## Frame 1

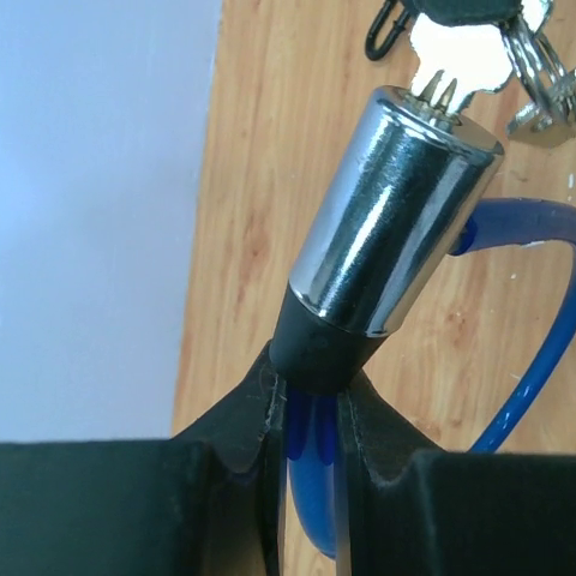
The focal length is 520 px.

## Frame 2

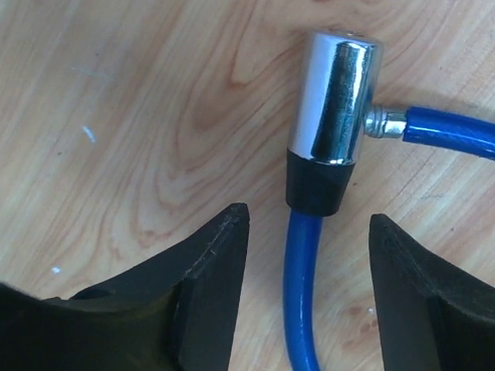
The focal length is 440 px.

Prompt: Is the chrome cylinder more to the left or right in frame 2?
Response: Right.

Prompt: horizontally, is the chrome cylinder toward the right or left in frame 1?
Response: Right.

